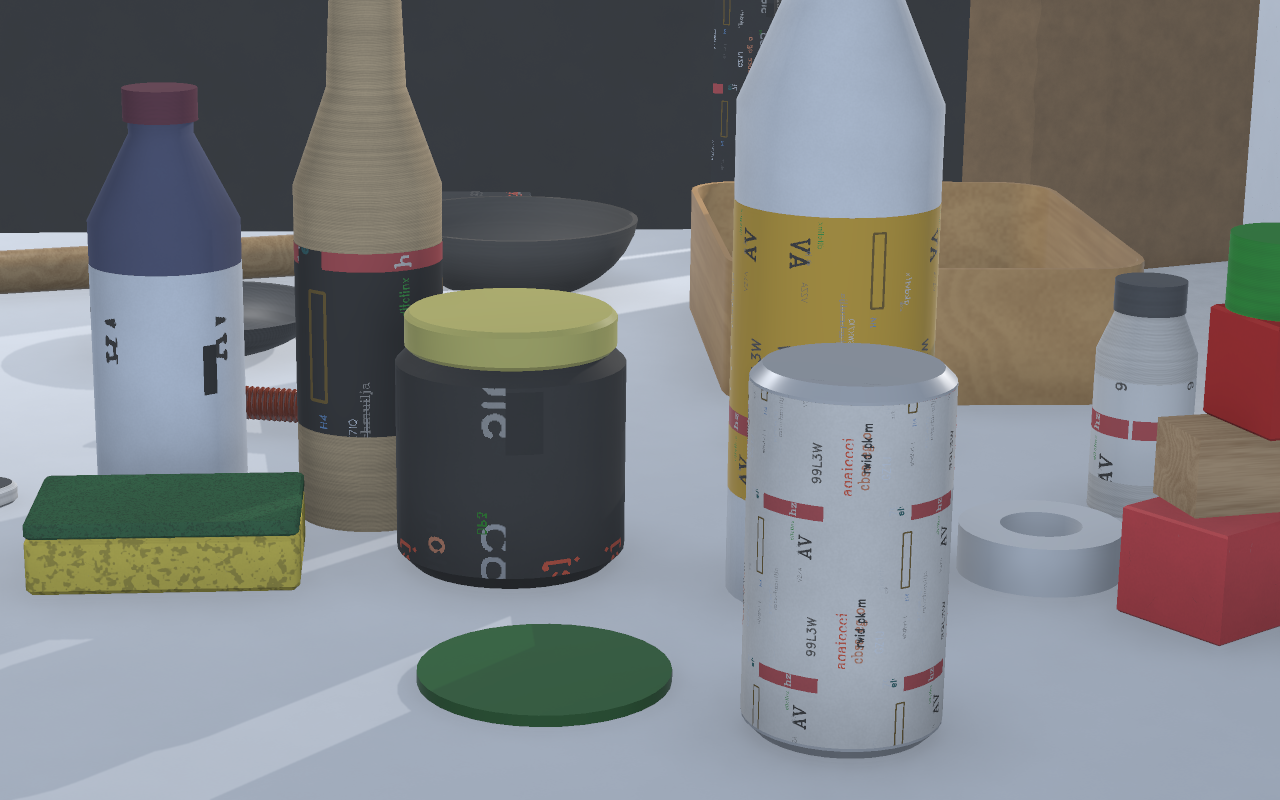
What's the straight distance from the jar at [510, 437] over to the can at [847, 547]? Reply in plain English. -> 194 mm or so.
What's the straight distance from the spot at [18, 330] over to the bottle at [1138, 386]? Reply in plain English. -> 630 mm or so.
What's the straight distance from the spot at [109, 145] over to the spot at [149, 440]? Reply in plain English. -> 696 mm or so.
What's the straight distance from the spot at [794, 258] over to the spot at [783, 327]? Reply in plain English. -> 26 mm or so.
